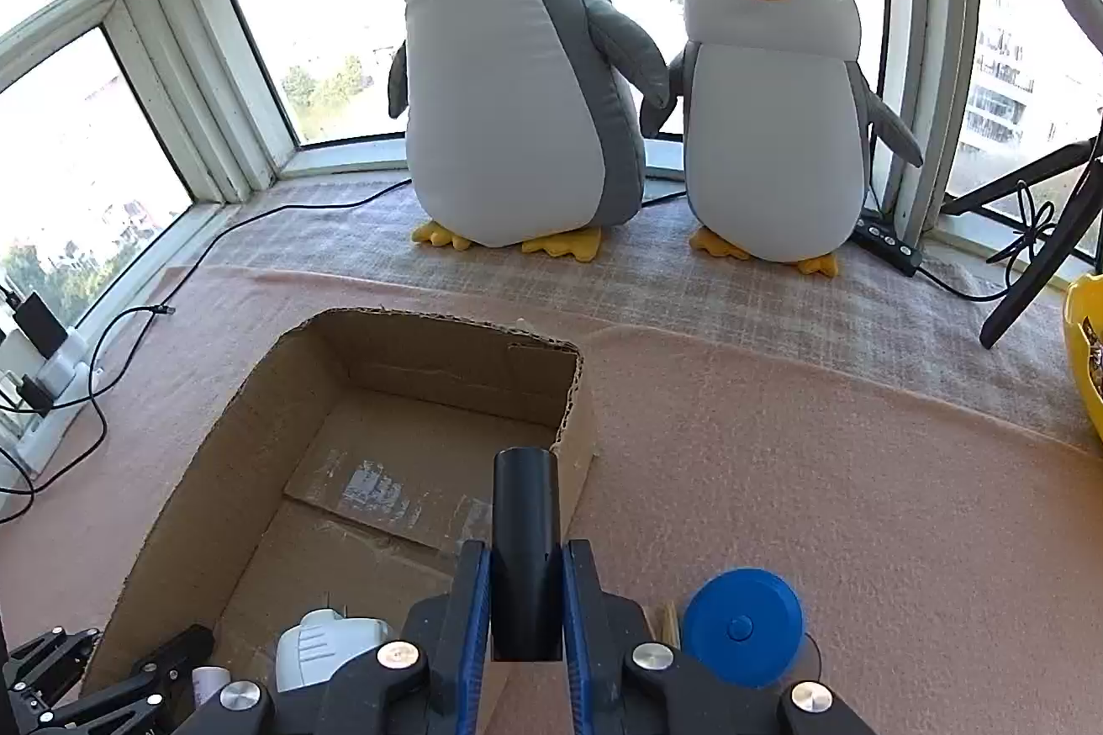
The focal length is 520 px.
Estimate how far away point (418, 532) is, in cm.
23.8
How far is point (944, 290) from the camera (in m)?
0.271
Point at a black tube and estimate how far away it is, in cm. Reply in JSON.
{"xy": [525, 536], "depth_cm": 11.5}
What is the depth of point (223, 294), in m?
0.424
